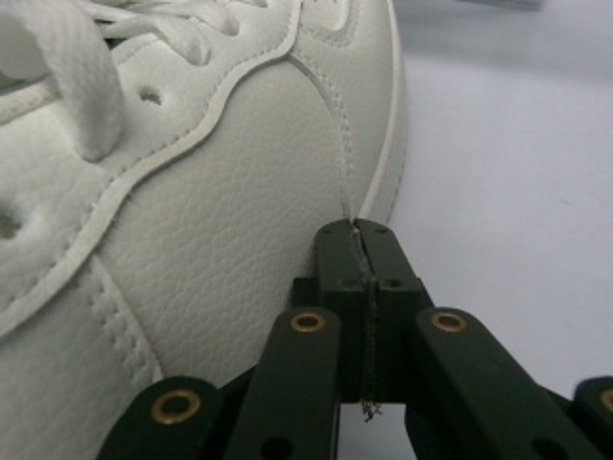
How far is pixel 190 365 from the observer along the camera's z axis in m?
0.08

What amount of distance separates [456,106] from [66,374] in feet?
0.52

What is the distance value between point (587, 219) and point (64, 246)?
152mm

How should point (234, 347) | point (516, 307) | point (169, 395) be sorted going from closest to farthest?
point (169, 395), point (234, 347), point (516, 307)

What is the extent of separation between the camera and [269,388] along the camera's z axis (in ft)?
0.19

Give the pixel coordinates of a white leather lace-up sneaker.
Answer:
(148, 221)

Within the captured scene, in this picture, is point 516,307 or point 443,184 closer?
point 516,307

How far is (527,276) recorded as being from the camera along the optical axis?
0.440 ft

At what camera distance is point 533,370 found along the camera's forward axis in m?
0.12

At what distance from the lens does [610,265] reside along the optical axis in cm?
13.2

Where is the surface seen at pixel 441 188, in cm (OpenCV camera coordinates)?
(5.0, -1.5, 15.2)

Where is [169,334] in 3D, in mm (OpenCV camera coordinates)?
(-24, 19, 75)

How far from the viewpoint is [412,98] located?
169 millimetres

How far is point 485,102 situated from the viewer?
0.16 metres

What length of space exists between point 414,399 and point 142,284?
0.05 meters

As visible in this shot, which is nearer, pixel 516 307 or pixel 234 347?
pixel 234 347

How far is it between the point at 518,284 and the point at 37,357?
13.0cm

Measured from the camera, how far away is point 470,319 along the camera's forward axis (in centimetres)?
7.2
